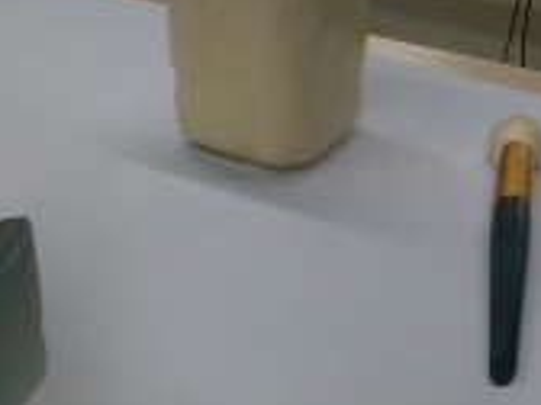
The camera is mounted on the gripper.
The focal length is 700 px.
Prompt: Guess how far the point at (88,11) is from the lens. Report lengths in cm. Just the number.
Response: 58.1

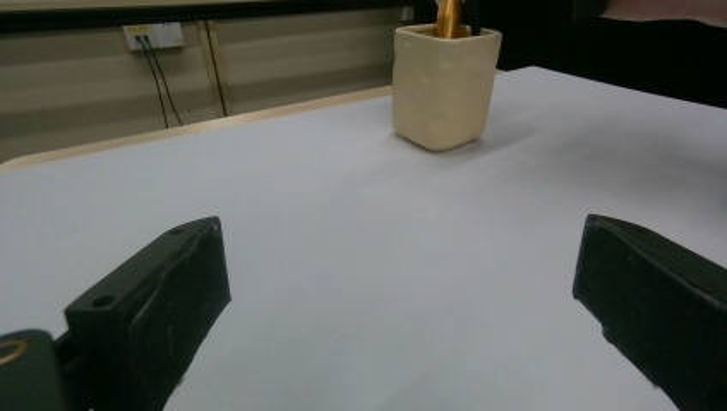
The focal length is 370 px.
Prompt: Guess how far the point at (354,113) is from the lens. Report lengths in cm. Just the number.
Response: 47.1

